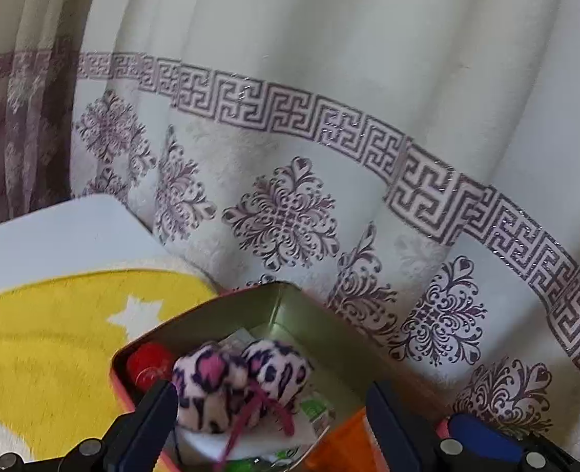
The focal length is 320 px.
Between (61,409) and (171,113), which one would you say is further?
(171,113)

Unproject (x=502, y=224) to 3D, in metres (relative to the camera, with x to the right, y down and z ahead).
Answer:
(0.185, -0.019, 0.232)

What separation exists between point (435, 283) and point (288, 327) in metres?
0.152

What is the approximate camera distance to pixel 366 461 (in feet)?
0.496

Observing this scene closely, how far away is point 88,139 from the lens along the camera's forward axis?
1.565 feet

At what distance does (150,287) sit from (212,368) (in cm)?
18.4

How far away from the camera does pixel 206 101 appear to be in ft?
0.895

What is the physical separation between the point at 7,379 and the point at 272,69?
0.349m

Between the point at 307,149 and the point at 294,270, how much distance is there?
0.484 ft

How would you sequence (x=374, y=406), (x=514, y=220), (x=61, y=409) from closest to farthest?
(x=374, y=406)
(x=61, y=409)
(x=514, y=220)

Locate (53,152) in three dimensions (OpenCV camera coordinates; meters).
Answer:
(-0.445, -0.189, 0.469)

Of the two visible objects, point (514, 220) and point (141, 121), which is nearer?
point (514, 220)

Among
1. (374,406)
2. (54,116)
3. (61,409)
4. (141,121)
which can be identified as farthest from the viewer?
(54,116)

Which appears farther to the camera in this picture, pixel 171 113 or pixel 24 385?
pixel 171 113

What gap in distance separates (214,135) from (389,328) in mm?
232

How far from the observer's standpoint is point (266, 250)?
37.9 cm

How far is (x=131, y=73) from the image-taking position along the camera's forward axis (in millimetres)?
422

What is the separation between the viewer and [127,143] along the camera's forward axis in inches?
19.58

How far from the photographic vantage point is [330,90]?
0.920 ft

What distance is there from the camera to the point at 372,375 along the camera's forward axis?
24.4 cm

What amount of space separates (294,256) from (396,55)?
0.252 meters

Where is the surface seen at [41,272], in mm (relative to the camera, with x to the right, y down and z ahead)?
(-280, 26, 275)

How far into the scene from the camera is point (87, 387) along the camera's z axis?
18.9cm
